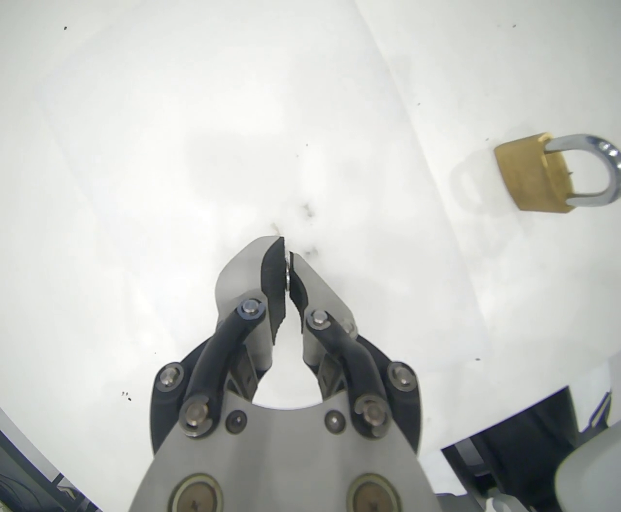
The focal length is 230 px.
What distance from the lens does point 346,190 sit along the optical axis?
0.146 meters

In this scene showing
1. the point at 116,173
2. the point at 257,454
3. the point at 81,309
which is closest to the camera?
the point at 257,454

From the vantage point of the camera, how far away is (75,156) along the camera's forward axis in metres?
0.147

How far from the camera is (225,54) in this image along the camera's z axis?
0.131 metres

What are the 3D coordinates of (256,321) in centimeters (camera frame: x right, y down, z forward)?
(-1.3, 2.2, 8.1)

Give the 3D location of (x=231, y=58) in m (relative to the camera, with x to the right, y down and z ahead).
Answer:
(-0.037, -0.118, 0.131)

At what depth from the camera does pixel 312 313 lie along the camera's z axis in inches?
3.38

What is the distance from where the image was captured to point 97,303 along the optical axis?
0.554 ft

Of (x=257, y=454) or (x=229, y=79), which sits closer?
(x=257, y=454)

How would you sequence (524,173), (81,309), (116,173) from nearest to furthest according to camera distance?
(524,173), (116,173), (81,309)

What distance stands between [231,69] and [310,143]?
0.208 feet

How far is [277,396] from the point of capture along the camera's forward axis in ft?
0.585

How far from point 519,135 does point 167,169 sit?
0.226m

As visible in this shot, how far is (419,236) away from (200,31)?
184 mm

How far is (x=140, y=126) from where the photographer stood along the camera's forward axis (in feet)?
0.463

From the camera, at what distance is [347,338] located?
77mm

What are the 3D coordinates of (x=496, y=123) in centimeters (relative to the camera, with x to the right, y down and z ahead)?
(12.6, -8.4, 13.5)

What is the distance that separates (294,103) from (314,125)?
0.056ft

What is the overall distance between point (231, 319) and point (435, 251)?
138 millimetres

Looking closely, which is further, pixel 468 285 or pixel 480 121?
pixel 468 285

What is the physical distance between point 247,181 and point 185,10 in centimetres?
10.7

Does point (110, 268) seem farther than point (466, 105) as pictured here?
Yes

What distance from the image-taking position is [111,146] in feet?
0.474
